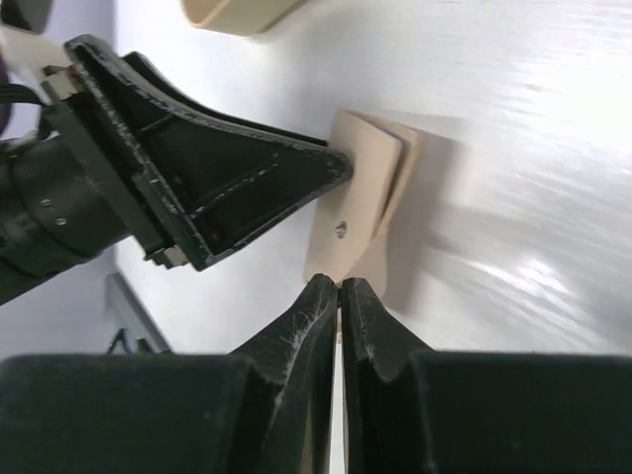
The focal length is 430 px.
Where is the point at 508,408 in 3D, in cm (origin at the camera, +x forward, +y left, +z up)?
(3.0, -1.4, -1.3)

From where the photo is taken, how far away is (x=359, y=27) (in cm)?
22.7

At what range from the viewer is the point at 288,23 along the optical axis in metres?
0.28

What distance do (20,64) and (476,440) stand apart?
20.8 centimetres

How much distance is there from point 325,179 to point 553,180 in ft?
0.33

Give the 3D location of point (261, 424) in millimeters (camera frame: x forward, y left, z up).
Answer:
(48, 6, -21)

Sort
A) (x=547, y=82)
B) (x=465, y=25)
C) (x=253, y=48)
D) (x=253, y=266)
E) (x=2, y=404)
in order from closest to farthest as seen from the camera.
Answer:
1. (x=2, y=404)
2. (x=547, y=82)
3. (x=465, y=25)
4. (x=253, y=48)
5. (x=253, y=266)

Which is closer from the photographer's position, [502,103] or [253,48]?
[502,103]

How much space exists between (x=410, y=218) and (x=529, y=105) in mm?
77

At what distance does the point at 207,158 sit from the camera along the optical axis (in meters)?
0.19

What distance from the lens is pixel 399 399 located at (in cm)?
4.2

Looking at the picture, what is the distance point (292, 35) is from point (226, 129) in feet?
0.40

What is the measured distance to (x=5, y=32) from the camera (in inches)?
7.00

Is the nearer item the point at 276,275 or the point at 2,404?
the point at 2,404

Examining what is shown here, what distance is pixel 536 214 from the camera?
162 mm

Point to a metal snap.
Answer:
[341, 230]

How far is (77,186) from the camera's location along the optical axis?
19.1cm

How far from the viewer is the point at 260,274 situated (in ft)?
1.12
